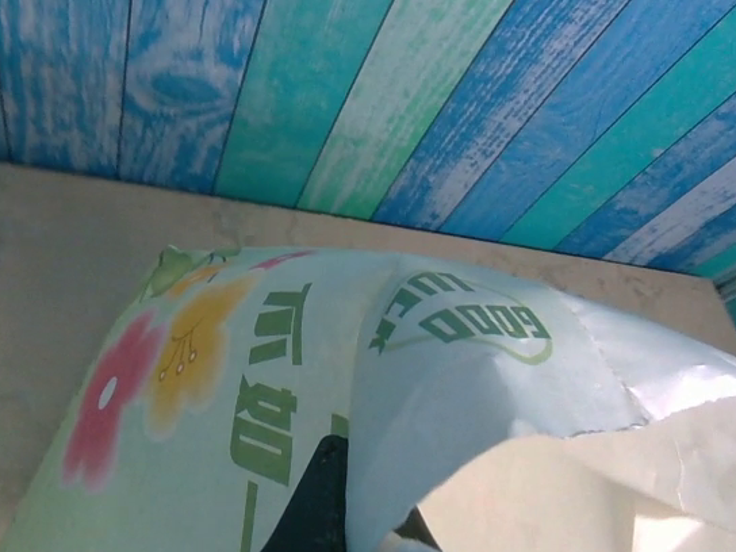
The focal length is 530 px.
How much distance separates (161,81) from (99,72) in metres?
0.049

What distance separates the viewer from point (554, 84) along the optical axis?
0.511 m

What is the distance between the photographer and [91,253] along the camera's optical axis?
0.460m

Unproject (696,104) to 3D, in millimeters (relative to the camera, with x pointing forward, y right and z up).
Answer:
(558, 340, 178)

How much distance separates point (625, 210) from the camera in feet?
2.304

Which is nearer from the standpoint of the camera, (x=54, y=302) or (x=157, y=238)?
(x=54, y=302)

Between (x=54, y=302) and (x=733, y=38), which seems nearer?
(x=54, y=302)

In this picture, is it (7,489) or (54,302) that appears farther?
(54,302)

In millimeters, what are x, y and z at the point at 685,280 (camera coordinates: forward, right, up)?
(837, 495, -7)

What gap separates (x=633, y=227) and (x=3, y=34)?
2.447 ft

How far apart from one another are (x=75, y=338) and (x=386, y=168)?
346mm

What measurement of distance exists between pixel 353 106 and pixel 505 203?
0.250 metres

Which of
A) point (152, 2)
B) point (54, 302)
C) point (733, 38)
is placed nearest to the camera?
point (152, 2)

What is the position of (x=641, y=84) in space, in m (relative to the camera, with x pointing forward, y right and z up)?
(0.525, 0.268, 0.188)

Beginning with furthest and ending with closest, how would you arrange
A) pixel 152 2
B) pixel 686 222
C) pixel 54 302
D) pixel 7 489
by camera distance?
pixel 686 222, pixel 54 302, pixel 152 2, pixel 7 489

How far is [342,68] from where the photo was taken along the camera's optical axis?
46.3 cm

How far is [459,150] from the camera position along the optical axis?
0.570 metres

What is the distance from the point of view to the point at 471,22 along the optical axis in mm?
443

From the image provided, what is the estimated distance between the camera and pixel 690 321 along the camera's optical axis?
0.788 m

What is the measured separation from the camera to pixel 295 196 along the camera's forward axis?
59.1cm

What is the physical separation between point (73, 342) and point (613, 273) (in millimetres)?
690

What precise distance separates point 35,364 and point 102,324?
0.189ft

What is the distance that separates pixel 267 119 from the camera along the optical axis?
49.8 centimetres
